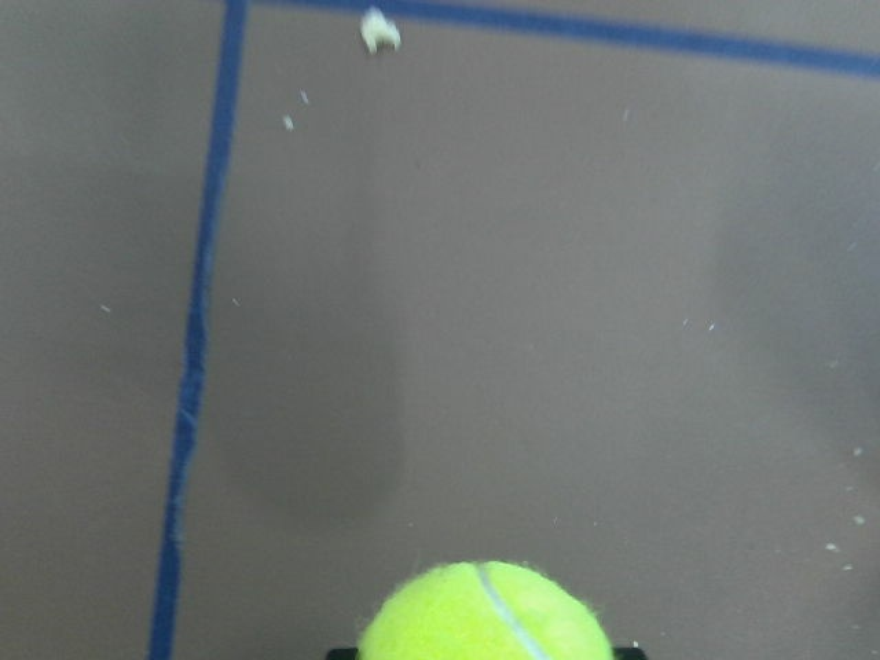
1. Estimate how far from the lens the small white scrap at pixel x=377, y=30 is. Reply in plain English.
Estimated at 27.4 cm.
